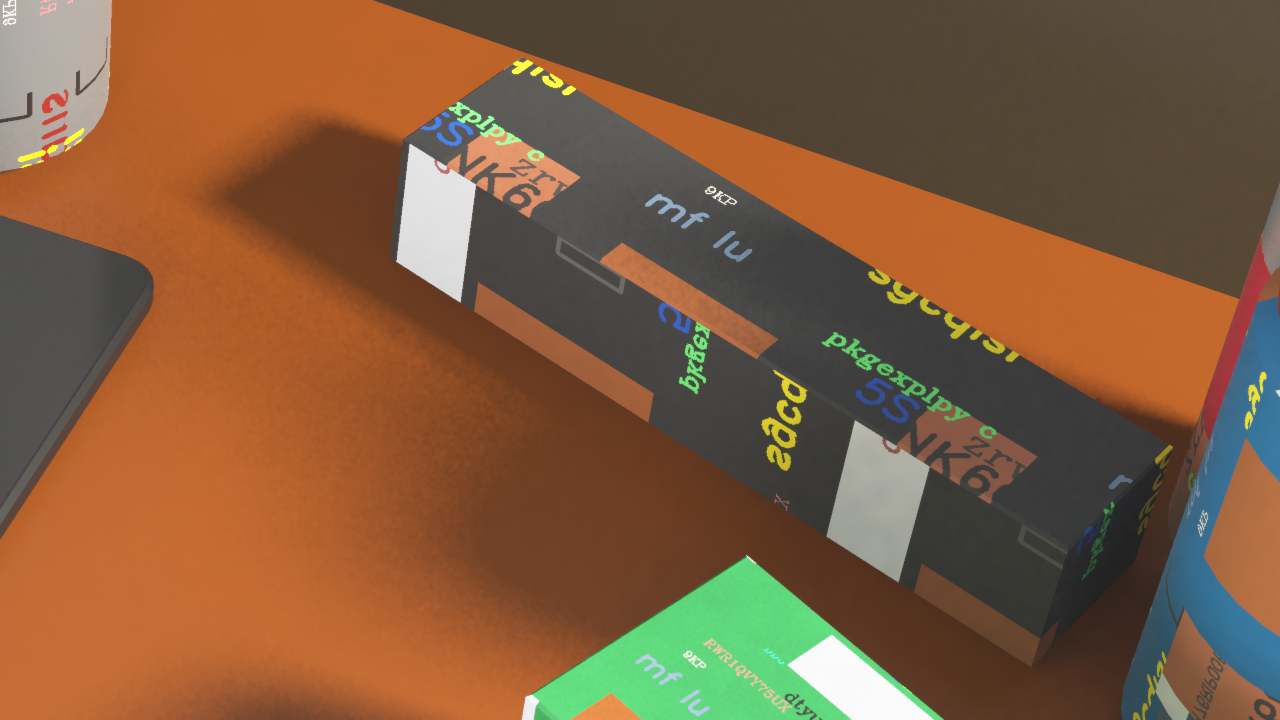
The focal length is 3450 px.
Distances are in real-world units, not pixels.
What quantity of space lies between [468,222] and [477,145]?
0.02 m

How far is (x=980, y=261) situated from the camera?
90.0 centimetres

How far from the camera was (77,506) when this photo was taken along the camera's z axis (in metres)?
0.80

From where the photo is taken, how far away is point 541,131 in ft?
2.79

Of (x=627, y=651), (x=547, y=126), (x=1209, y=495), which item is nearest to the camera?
(x=627, y=651)

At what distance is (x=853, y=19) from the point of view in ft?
3.47

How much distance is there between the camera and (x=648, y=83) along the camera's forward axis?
1.10m

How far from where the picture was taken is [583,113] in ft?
2.82

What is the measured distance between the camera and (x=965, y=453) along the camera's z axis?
31.05 inches

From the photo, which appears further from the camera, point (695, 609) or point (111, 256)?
point (111, 256)

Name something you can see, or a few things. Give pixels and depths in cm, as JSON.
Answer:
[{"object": "box", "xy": [778, 357], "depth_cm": 80.4}]

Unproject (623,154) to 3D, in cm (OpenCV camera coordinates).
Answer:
(-0.4, -5.1, 84.9)

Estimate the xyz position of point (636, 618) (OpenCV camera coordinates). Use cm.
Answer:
(-0.1, 5.9, 79.4)

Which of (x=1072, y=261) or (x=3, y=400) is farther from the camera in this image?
(x=1072, y=261)

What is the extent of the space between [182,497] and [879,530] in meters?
0.16

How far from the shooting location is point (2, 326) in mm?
823

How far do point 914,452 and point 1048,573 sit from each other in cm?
4.1
